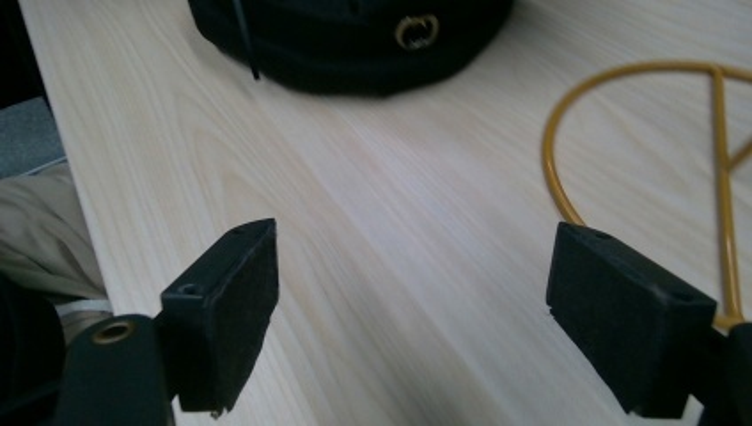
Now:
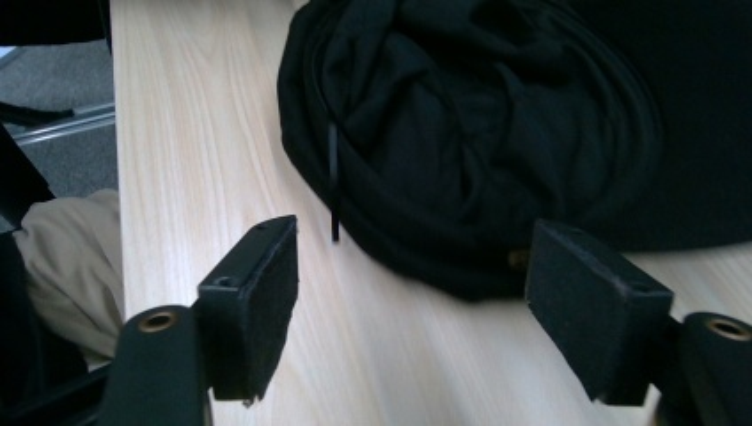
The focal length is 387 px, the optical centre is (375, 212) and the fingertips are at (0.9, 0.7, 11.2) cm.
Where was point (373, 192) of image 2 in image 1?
[274, 12]
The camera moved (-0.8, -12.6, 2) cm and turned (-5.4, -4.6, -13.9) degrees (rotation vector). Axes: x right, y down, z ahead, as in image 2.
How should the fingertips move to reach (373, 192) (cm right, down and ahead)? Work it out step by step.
In image 1: (274, 12)
Lens distortion: small
Without the rotation = (274, 12) rotated by (5.4, 4.6, 13.9) degrees = (359, -49)
Disparity in y = -49 - 192 = -241 px
Pixels from centre = -49 - 212 = -261 px
Depth = (focal length * move down - pixels from centre * move ahead) / disparity = (387 * (-12.6) - (-261) * 2) / (-241) = (-4876.2 - (-522)) / (-241) = -4354.2 / (-241) = 18.1 cm
Right of the camera = (x - centre x) * depth / focal length = (373 - 375) * 18.1 / 387 = -0.1 cm
Down from the camera = (y - centre y) * depth / focal length = (192 - 212) * 18.1 / 387 = -0.9 cm
Offset = (right, down, depth) - fingertips = (-0.1, -0.9, 18.1) - (0.9, 0.7, 11.2) = (-1.0, -1.6, 6.9) cm
Is that point where the fingertips would close? no
